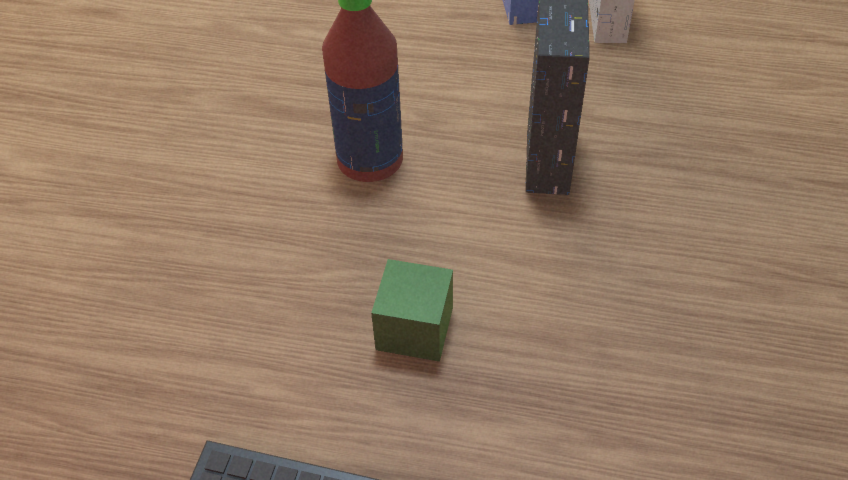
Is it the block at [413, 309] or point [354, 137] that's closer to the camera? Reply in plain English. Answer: The block at [413, 309] is closer.
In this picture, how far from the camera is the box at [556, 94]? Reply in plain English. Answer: It's roughly 0.849 m from the lens.
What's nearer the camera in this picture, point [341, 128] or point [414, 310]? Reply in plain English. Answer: It looks like point [414, 310] is nearer.
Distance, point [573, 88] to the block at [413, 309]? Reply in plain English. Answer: 0.242 m
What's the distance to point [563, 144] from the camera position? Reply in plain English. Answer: Close to 0.896 m.
